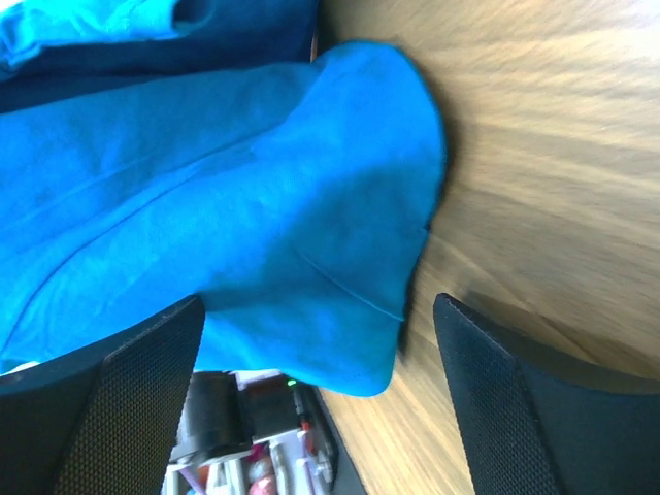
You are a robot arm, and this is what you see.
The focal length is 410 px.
how far away is the spot at pixel (557,408) from the camera in this shot
[centimetres] Reply in plain English. Answer: 6.7 centimeters from the camera.
how far away is the spot at pixel (165,192) from the camera in this shot
[centimetres] Reply in plain English. Answer: 15.1 centimeters from the camera.
how far away is the spot at pixel (590,402) from the camera in this shot
[centimetres] Reply in plain English. Answer: 5.8 centimeters from the camera.
how far away is the spot at pixel (153,265) from the camera in this shot
[centimetres] Reply in plain English. Answer: 14.3 centimeters from the camera.
